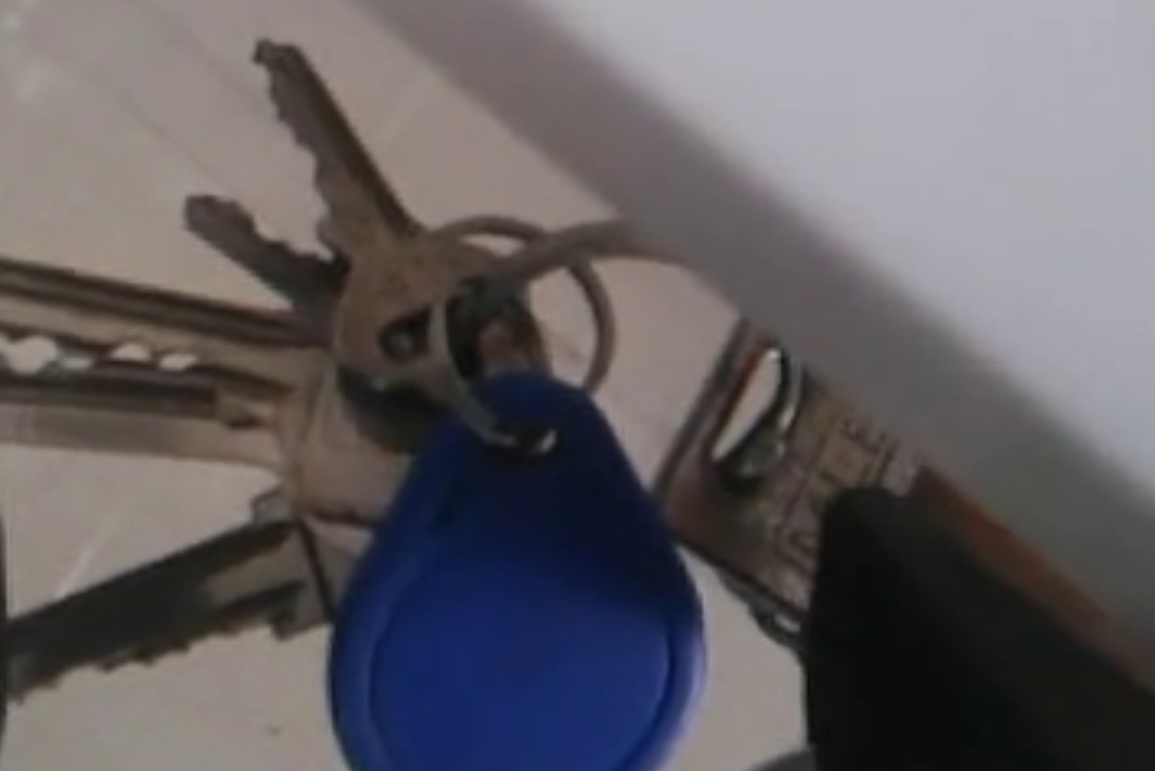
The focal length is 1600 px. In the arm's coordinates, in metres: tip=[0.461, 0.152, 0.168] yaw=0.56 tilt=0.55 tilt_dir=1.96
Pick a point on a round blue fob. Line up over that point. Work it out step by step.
Round blue fob: at (515, 635)
Going straight down, the gripper lands at: (416, 577)
Error right in the picture ≈ 0.008 m
Error up in the picture ≈ -0.004 m
Picture right, in the arm's axes = (cos(yaw), sin(yaw)) = (cos(0.56), sin(0.56)) = (0.847, 0.531)
Picture up, in the arm's axes = (-sin(yaw), cos(yaw)) = (-0.531, 0.847)
Move = error right · picture right + error up · picture up = 0.008 · (0.847, 0.531) + (-0.004) · (-0.531, 0.847) = (0.009, 0.001) m
Goal = tip + move = (0.461, 0.152) + (0.009, 0.001) = (0.470, 0.153) m
Length of the move = √(0.009² + 0.001²) = 0.009 m
Lined up before the move (within 0.02 m)? 0.009 < 0.02, so yes
